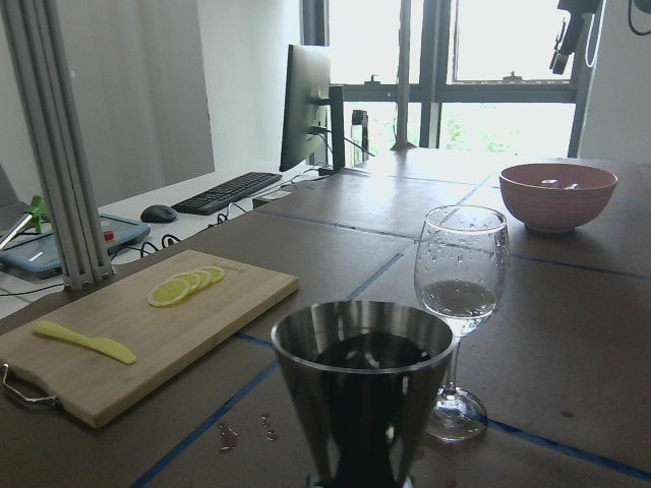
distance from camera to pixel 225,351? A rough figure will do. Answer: From where the picture was taken, pixel 225,351 is about 0.53 meters away.
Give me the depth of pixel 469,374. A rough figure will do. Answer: The depth at pixel 469,374 is 0.47 meters.
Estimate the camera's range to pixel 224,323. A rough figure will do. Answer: The distance between the lens and pixel 224,323 is 0.55 meters.
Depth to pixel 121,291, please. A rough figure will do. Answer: The camera sees pixel 121,291 at a depth of 0.61 meters.
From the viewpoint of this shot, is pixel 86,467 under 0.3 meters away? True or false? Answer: False
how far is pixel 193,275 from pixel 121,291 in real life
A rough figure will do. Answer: Pixel 193,275 lies at a distance from pixel 121,291 of about 0.09 meters.
